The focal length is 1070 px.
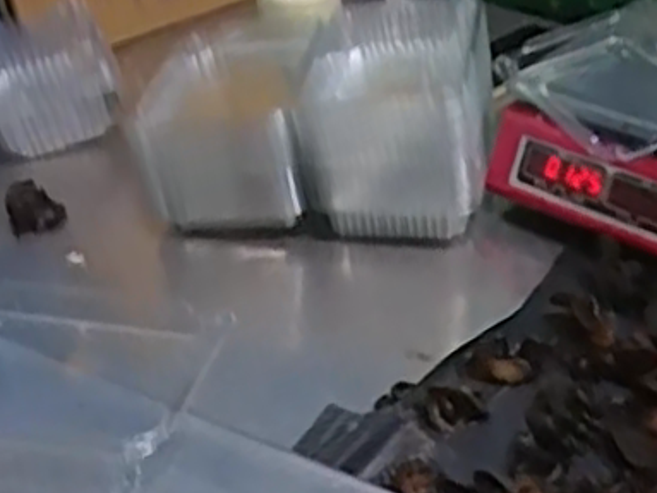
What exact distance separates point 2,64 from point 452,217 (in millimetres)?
560

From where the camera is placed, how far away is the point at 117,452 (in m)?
0.503

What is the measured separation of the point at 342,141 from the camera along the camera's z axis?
804 millimetres

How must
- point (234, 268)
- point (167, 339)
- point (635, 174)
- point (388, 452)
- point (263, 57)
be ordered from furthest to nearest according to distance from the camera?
point (263, 57)
point (234, 268)
point (635, 174)
point (388, 452)
point (167, 339)

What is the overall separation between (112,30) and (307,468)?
2.610ft

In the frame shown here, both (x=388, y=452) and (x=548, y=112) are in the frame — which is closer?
(x=388, y=452)

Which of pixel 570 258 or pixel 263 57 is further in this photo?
pixel 263 57

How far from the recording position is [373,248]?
0.858 meters

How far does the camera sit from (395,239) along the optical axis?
2.780ft

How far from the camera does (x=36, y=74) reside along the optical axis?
108.8 cm

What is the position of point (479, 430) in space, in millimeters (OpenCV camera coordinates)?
(97, 118, 678)

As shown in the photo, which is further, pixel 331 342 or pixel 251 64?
pixel 251 64

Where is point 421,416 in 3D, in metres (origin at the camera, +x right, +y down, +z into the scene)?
(0.059, 0.109, 0.680)

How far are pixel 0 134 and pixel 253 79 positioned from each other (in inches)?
9.68

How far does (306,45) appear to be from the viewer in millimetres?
906

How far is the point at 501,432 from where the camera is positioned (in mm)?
677

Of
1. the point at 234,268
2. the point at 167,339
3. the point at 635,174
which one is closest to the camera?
the point at 167,339

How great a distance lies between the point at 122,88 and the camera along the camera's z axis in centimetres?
103.5

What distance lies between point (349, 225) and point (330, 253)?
2.7 cm

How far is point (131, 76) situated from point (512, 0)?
1.414 ft

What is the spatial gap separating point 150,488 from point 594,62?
0.527 metres

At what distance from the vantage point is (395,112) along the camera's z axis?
79.3 centimetres

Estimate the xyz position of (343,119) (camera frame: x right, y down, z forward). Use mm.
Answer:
(12, -95, 805)
